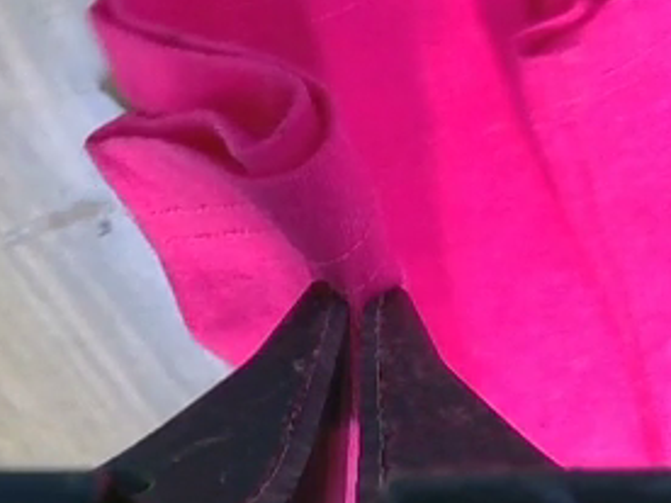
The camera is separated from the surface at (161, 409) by 232mm.
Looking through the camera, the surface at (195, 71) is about 161mm away.
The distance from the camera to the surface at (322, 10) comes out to 169mm.
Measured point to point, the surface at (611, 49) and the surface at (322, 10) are 54mm apart.
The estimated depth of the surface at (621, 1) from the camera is 165mm.
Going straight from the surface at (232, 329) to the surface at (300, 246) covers 43mm.
